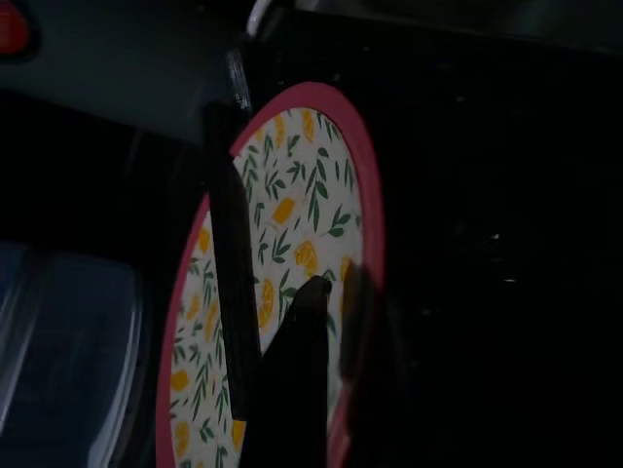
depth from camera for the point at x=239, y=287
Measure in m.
0.185 meters

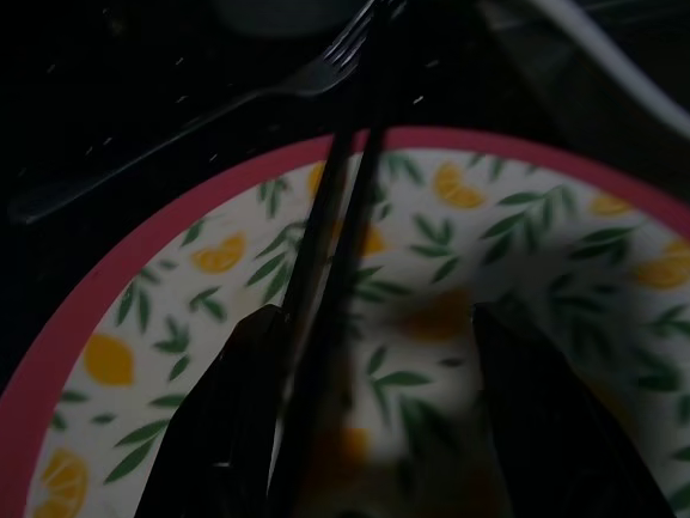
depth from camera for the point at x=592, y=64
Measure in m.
0.270 meters

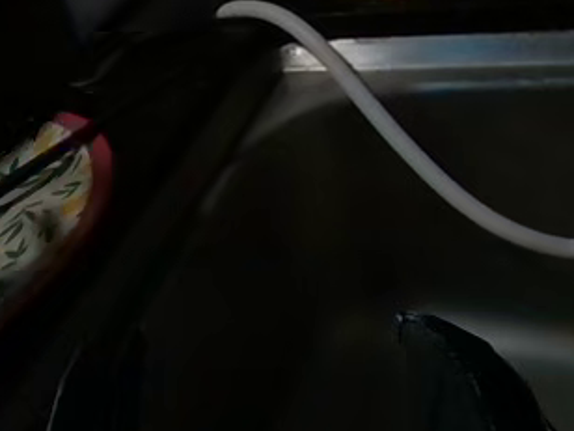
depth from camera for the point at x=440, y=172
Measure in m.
0.408 meters

